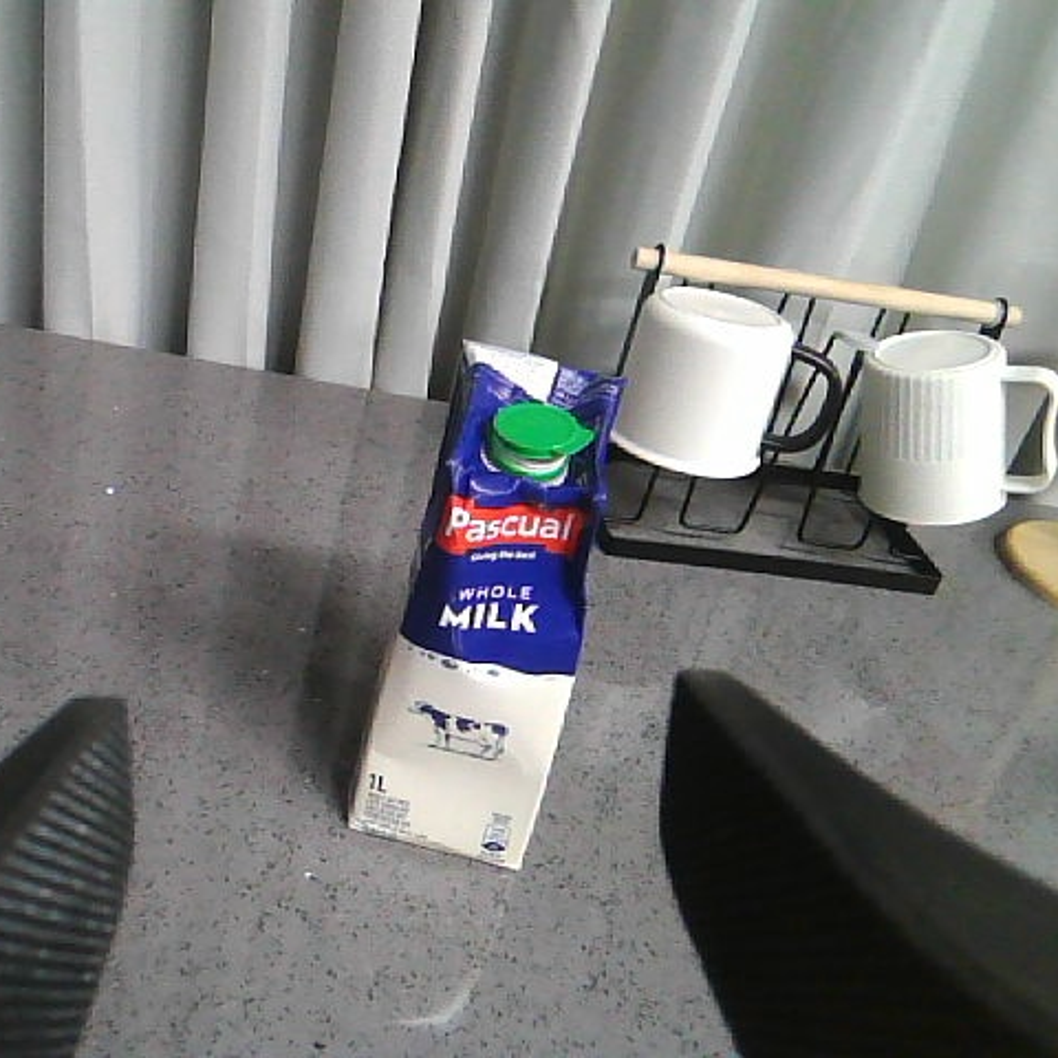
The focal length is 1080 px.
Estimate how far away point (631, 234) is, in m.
0.759
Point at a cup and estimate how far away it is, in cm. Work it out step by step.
Pixel: (708, 362)
Edge pixels: (627, 361), (835, 420)
Size in the image = √((835 - 627)² + (420 - 361)²) = 216 px
Physical size ≈ 13.1 cm
Distance from the camera = focal length · physical size / size in the image = 1080 · 13.1 / 216 = 65.5 cm
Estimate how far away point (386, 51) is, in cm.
68.5
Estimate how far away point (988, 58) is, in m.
0.690
